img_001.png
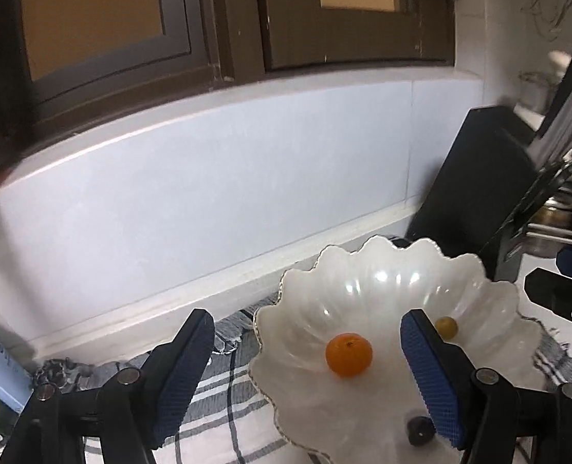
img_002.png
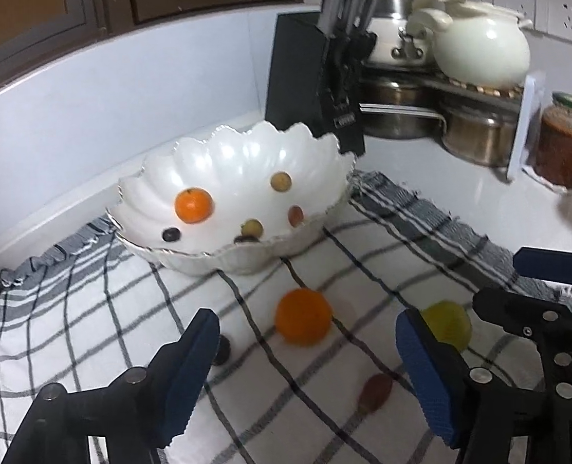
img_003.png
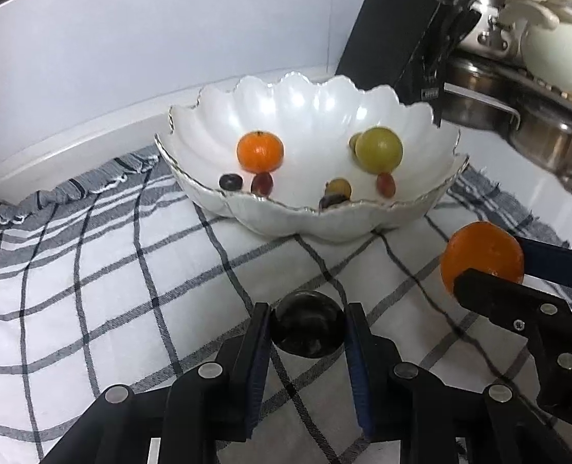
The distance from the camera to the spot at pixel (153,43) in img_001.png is 13 inches.
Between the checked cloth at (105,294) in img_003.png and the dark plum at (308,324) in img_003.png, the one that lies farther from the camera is the checked cloth.
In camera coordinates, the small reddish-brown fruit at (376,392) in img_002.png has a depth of 7 inches.
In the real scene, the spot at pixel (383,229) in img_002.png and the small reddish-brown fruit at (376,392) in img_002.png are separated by 8 inches, point to point.
